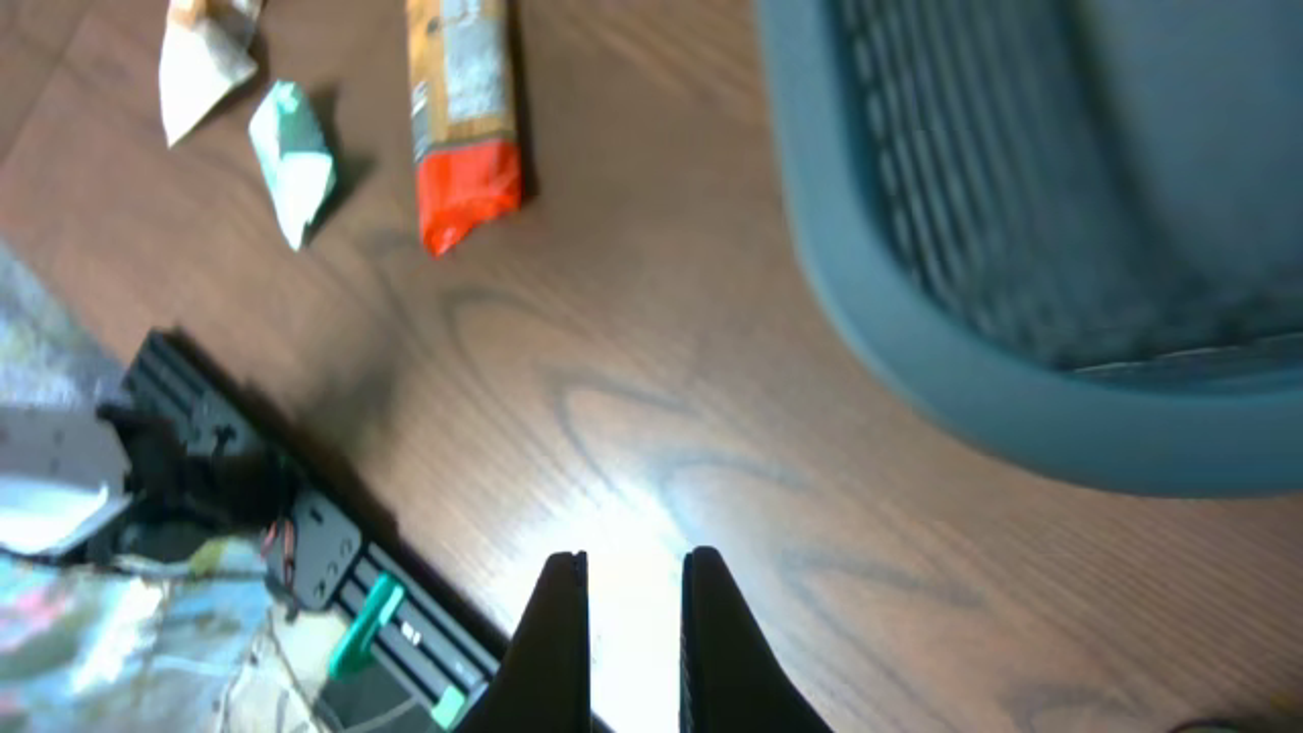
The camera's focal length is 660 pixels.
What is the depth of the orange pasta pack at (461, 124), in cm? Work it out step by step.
Actual span ≈ 7.7 cm
Opposite edges: (414, 128), (514, 121)
Span in pixels = sqrt((514 - 414)^2 + (128 - 121)^2) = 100 px
Distance from the camera = focal length * actual span / span in pixels = 660 * 7.7 / 100 = 50.8 cm
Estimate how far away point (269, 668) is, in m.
1.445
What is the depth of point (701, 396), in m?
0.428
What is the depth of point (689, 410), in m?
0.430
